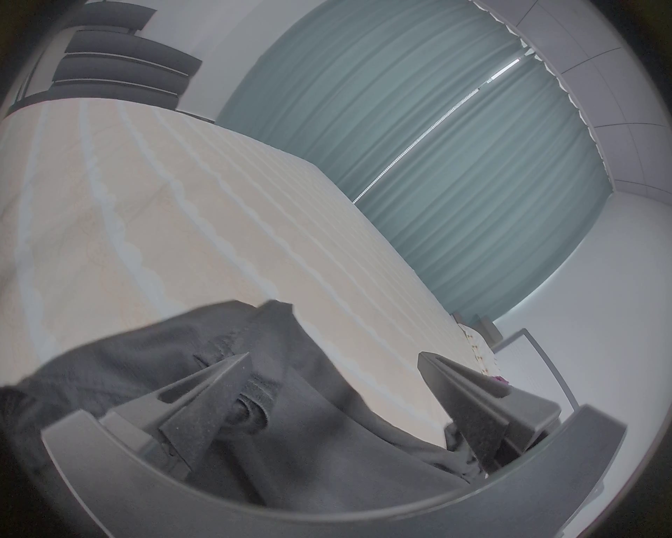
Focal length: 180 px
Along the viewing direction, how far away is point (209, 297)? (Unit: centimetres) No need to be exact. 11 centimetres
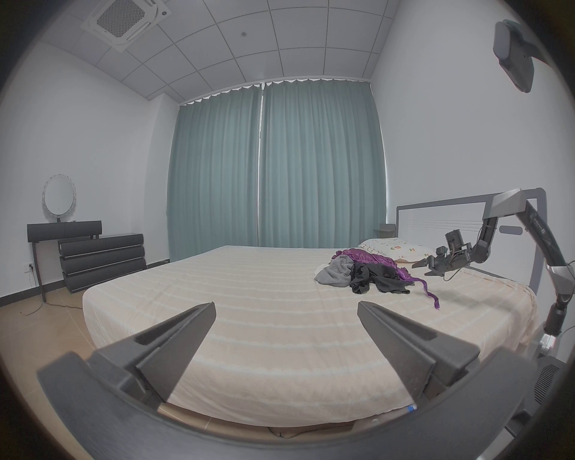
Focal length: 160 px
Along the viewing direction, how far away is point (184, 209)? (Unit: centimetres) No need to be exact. 215 centimetres
